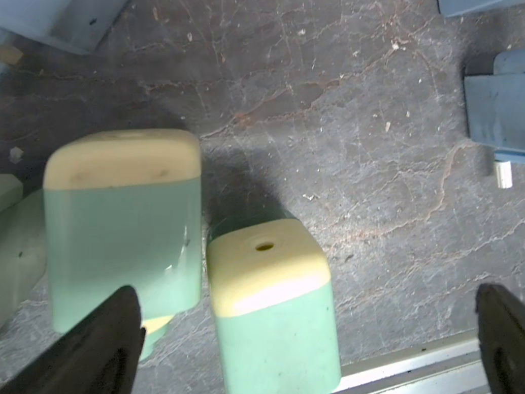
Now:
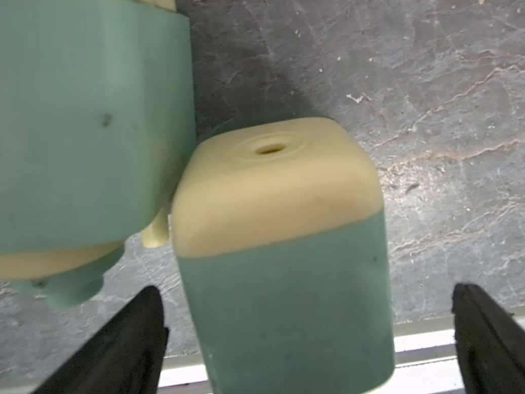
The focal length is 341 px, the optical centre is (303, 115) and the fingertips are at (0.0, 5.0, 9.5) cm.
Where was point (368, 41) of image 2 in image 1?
[316, 158]
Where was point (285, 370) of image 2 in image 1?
[278, 383]
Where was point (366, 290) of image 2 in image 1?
[324, 328]
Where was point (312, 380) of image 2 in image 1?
[293, 389]
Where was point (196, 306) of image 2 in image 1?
[226, 346]
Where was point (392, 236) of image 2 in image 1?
[337, 295]
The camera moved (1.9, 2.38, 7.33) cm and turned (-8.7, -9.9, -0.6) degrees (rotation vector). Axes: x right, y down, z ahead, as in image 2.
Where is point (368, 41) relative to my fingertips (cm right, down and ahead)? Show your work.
Match in image 1: (316, 158)
Lens distortion: small, but non-square pixels can throw off triangulation
Depth by eye ≈ 15.4 cm
Right of the camera ≈ 2.9 cm
Down from the camera ≈ -3.1 cm
Offset = (right, down, depth) - fingertips = (2.9, -3.1, 15.4) - (0.0, 5.0, 9.5) = (2.9, -8.1, 5.9) cm
Between the fingers? no
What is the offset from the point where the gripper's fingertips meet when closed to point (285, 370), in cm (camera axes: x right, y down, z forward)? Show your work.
Match in image 1: (278, 383)
Lens distortion: small, but non-square pixels can throw off triangulation
Depth by eye ≈ 8.6 cm
Right of the camera ≈ -0.5 cm
Down from the camera ≈ 6.0 cm
Offset = (right, down, depth) - fingertips = (-0.5, 6.0, 8.6) - (0.0, 5.0, 9.5) = (-0.5, 1.0, -0.9) cm
Between the fingers? yes
